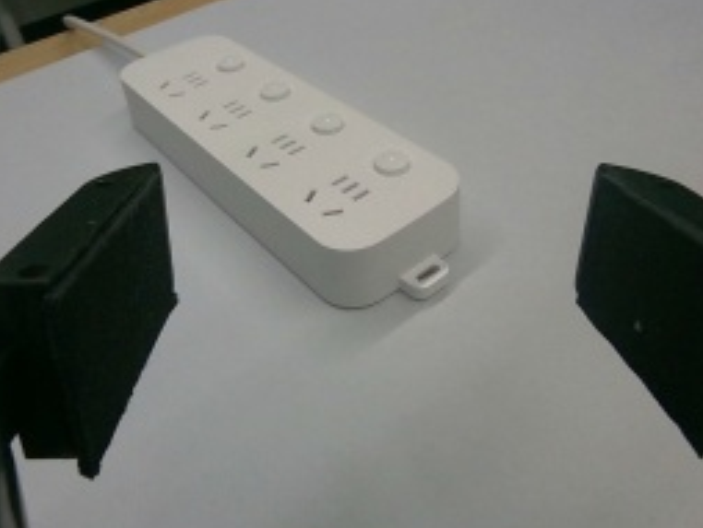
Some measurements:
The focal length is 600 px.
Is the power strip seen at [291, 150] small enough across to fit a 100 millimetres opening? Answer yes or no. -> Yes
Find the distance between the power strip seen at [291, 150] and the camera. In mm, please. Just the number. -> 264
